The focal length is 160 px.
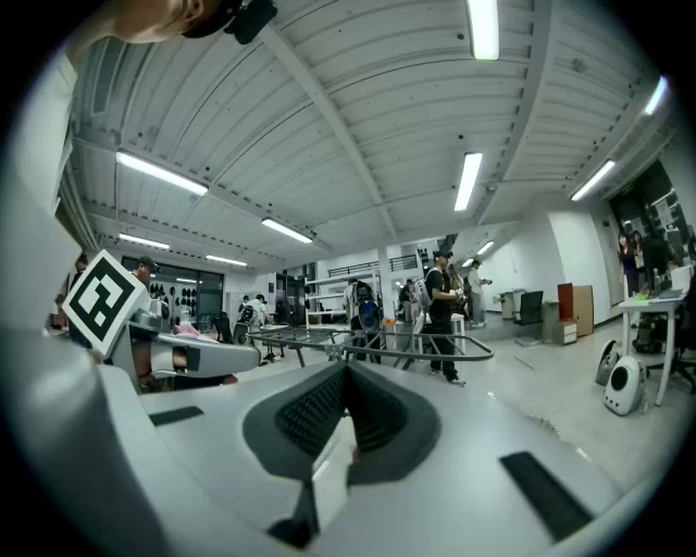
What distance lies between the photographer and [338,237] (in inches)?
166.70

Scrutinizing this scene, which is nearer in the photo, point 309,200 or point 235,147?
point 235,147

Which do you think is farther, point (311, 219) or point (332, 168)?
point (311, 219)

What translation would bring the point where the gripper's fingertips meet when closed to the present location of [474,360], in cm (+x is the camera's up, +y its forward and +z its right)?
(-25.2, 39.3, 47.5)

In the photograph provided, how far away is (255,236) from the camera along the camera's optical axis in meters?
3.585

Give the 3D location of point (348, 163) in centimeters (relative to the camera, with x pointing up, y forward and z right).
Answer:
(153.1, 188.1, -3.9)

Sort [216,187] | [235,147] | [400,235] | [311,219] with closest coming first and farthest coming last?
[235,147], [216,187], [311,219], [400,235]

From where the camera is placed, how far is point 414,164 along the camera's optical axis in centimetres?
190.2

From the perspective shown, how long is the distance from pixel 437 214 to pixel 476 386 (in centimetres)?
328.2

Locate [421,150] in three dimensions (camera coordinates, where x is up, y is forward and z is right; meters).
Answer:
(1.641, 1.657, 0.882)

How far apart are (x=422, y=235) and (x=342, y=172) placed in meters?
2.621

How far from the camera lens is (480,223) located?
3.144 meters

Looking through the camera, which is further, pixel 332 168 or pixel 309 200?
pixel 309 200

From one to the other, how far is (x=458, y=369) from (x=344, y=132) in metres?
3.313

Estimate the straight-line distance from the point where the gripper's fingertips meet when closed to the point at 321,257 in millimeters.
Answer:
4878

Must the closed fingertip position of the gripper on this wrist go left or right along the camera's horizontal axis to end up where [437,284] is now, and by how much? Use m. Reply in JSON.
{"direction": "right", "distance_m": 1.066}

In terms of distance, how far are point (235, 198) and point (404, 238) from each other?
3.677 metres

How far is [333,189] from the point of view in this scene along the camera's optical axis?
7.808 feet

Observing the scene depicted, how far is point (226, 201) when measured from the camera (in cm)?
195.9

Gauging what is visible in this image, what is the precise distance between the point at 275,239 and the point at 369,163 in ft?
9.936

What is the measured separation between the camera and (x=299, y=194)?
2.394 meters

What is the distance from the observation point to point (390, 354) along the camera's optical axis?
61.7 cm

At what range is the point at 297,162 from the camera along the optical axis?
1770 millimetres

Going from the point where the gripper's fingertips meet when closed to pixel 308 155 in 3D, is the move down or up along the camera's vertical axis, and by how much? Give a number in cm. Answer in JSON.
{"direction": "up", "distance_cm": 158.4}

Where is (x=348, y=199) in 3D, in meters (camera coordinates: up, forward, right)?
(1.405, 2.671, -0.051)

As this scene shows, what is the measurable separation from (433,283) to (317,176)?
2.138m

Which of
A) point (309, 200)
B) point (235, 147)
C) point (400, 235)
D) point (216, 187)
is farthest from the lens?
point (400, 235)
